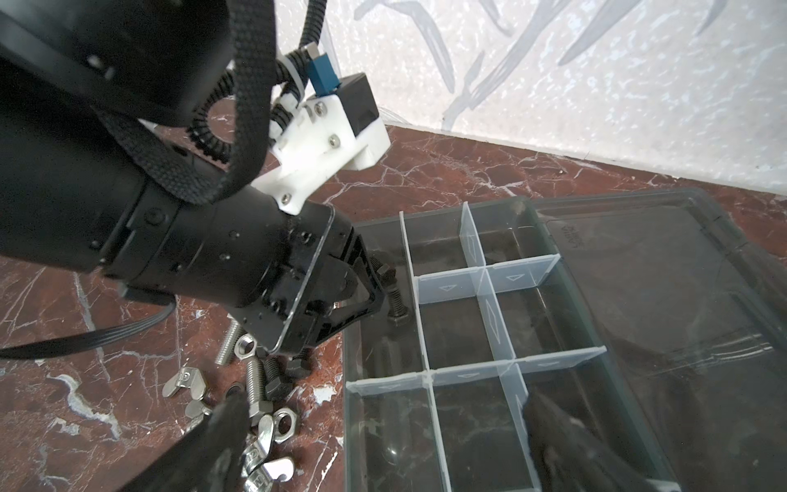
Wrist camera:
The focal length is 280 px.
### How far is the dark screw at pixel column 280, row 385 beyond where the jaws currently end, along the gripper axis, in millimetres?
Roughly 106 mm ahead of the tips.

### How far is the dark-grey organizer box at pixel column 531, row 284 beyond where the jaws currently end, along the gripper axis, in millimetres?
Roughly 168 mm ahead of the tips.

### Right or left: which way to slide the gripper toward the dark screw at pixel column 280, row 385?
Left, judging by the image.

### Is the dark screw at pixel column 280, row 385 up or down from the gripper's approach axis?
You'd move down.

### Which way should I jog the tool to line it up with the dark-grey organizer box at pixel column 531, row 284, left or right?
Right, that's it.

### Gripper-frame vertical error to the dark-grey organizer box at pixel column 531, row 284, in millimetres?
It's 68 mm down.

